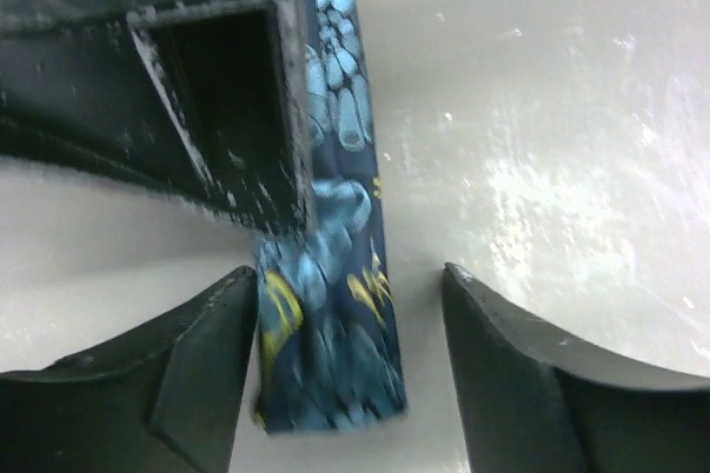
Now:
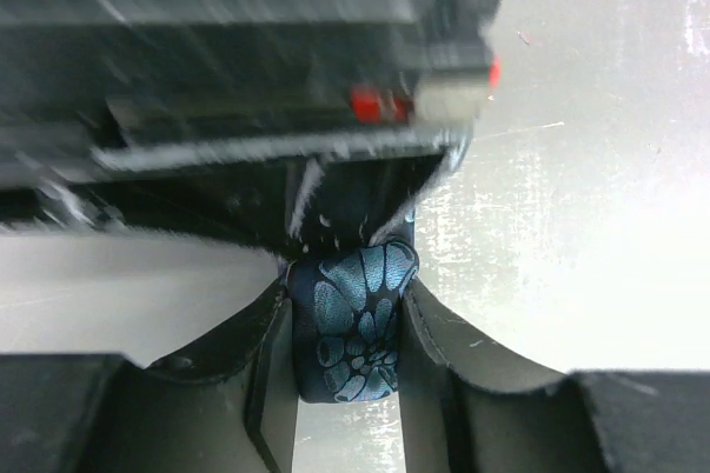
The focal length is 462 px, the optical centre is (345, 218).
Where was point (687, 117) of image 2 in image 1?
[657, 6]
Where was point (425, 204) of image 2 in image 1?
[387, 129]
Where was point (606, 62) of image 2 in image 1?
out of view
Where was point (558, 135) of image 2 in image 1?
[518, 44]
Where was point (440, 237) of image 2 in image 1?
[407, 160]
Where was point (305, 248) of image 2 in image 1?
moved
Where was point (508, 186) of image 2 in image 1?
[471, 102]
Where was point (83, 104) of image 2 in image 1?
out of view
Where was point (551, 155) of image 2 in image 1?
[513, 65]
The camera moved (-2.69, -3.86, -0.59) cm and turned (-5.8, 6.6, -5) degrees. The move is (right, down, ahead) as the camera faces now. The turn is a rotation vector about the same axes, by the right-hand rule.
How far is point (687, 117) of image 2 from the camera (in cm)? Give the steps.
Same point in image 1: (657, 6)
Lens distortion: small
With the camera's turn undone = (657, 6) rotated by (5.8, -6.6, 5) degrees = (616, -10)
Disparity in y = -10 - 117 = -127 px
Pixels from centre = -10 - 218 = -228 px
Depth = (focal length * move down - pixels from centre * move ahead) / disparity = (462 * (-3.86) - (-228) * (-0.59)) / (-127) = (-1783.32 - 134.52) / (-127) = -1917.84 / (-127) = 15.1 cm
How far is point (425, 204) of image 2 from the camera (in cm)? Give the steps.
Same point in image 1: (387, 129)
Lens distortion: small
With the camera's turn undone = (387, 129) rotated by (5.8, -6.6, 5) degrees = (344, 82)
Disparity in y = 82 - 204 = -122 px
Pixels from centre = 82 - 218 = -136 px
Depth = (focal length * move down - pixels from centre * move ahead) / disparity = (462 * (-3.86) - (-136) * (-0.59)) / (-122) = (-1783.32 - 80.24) / (-122) = -1863.56 / (-122) = 15.3 cm
